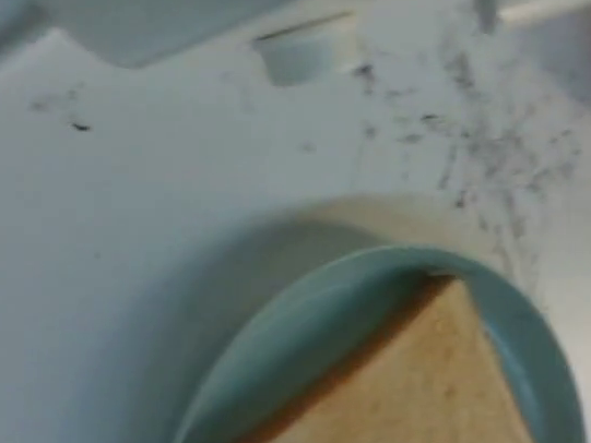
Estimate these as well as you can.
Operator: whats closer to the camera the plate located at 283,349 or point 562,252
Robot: the plate located at 283,349
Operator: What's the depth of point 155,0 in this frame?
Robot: 0.225 m
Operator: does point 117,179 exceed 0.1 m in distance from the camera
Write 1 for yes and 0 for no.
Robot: 1
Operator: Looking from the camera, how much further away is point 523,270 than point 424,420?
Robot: 0.095 m
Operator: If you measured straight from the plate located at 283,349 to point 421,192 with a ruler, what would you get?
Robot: 0.097 m
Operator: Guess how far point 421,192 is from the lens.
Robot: 0.387 m
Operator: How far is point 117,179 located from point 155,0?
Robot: 0.078 m
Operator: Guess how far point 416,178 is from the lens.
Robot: 0.385 m
